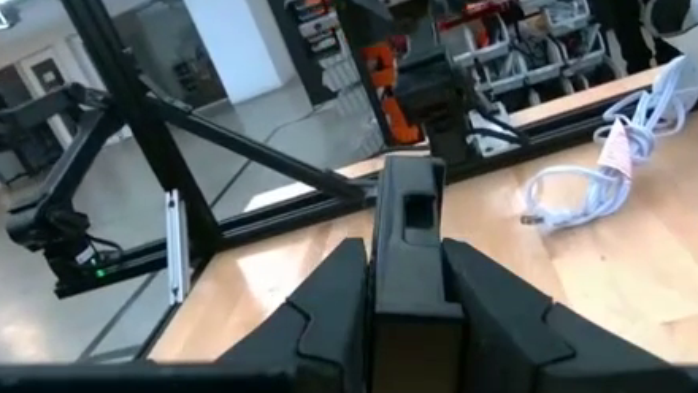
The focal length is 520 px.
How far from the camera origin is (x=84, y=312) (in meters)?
2.891

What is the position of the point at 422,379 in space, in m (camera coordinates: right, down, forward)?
(0.012, 0.029, 0.083)

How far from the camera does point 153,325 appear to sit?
594mm

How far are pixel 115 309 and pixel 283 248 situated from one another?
2.489 meters

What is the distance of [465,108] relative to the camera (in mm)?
600

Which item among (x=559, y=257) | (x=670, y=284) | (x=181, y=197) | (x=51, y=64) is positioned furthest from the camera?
(x=51, y=64)

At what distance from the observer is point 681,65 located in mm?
467

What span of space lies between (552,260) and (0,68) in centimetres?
550.4

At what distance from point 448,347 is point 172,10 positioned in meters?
5.440

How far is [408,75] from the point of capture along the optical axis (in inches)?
23.10

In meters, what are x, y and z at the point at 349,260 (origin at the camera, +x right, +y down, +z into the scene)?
(0.000, 0.011, 0.092)

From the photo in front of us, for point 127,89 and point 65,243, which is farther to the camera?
point 65,243

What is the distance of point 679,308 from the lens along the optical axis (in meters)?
0.331

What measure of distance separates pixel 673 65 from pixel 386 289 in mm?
512

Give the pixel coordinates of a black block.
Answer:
[410, 263]

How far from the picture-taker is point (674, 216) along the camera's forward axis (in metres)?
0.411

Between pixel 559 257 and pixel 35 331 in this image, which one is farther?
pixel 35 331

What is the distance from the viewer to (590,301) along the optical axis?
0.367 meters
